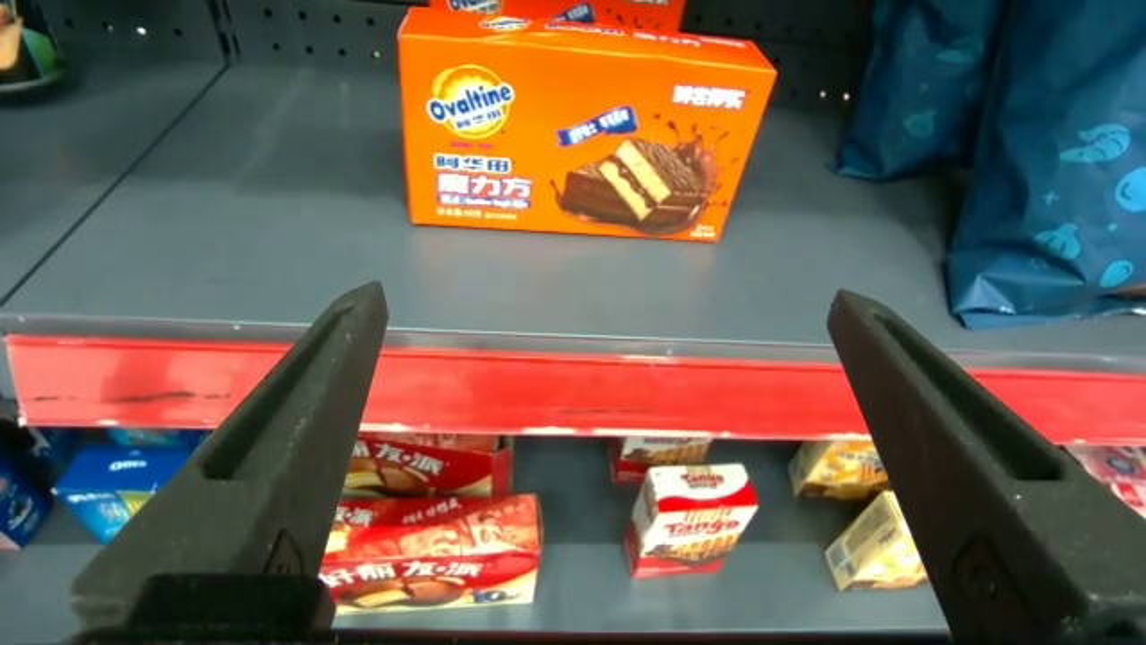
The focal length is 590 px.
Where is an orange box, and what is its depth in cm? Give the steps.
Position in the image: (582, 124)
Edge pixels: (403, 114), (751, 146)
Size in the image = sqrt((751 - 403)^2 + (146 - 114)^2) = 349 px
Real size: about 17.4 cm
Distance from the camera = focal length * real size / size in the image = 590 * 17.4 / 349 = 29.4 cm
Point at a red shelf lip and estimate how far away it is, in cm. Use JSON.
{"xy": [94, 382], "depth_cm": 25.3}
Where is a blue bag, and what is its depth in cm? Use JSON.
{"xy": [1048, 248], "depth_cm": 29.8}
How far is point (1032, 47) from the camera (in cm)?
30.3
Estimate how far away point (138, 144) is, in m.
0.36
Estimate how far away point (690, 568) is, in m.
0.60
